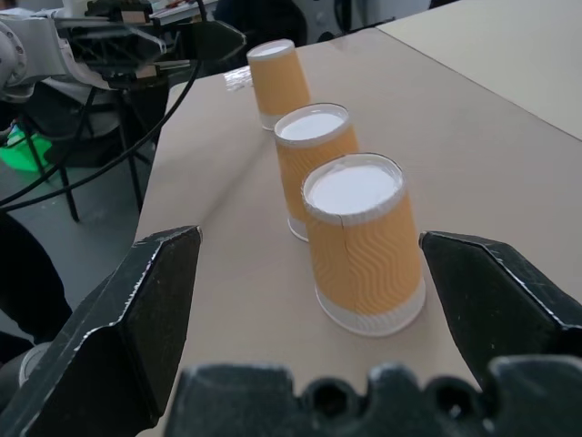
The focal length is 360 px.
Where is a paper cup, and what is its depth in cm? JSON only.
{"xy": [360, 223], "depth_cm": 16.6}
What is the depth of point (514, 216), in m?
0.25
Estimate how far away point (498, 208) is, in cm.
25.9
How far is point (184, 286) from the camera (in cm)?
8.4
